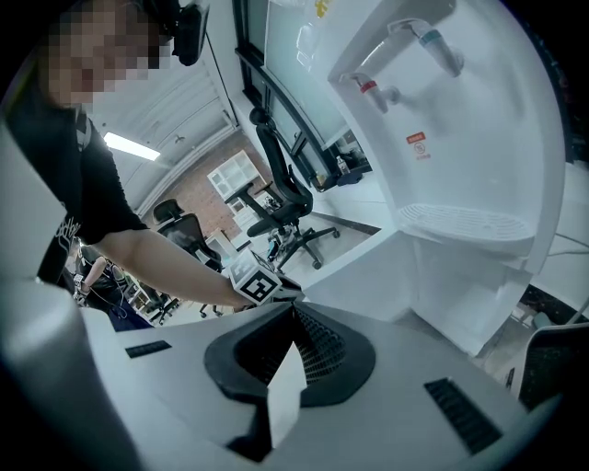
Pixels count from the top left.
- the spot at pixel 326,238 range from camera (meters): 1.3
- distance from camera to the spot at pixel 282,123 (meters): 1.8
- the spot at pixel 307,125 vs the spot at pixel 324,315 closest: spot at pixel 324,315
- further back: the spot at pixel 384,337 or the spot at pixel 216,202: spot at pixel 216,202
